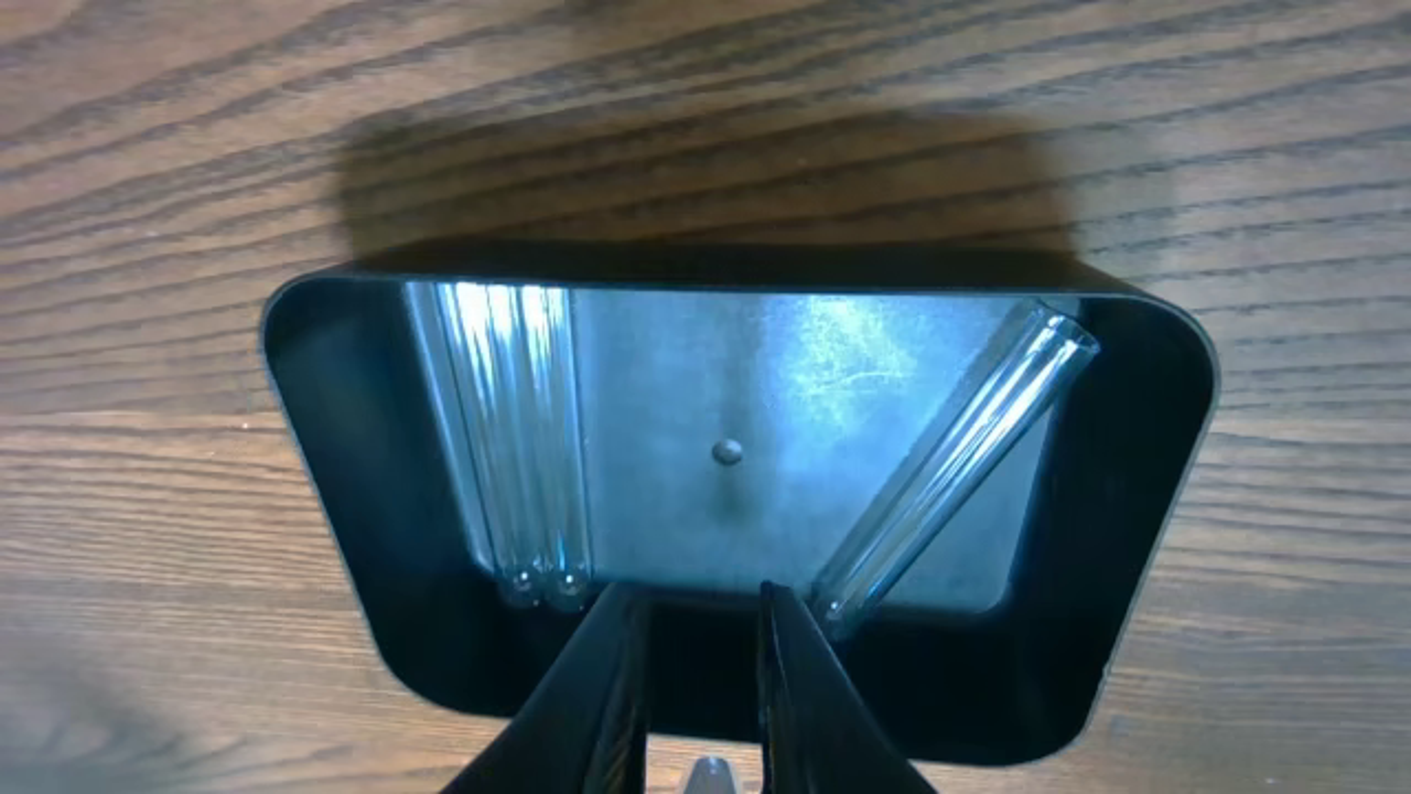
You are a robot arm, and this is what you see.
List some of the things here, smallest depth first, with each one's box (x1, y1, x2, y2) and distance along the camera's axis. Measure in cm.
clear glass test tube: [809, 300, 1098, 642], 16.9 cm
clear glass test tube: [441, 282, 591, 611], 18.8 cm
black plastic tray: [262, 243, 1217, 765], 19.5 cm

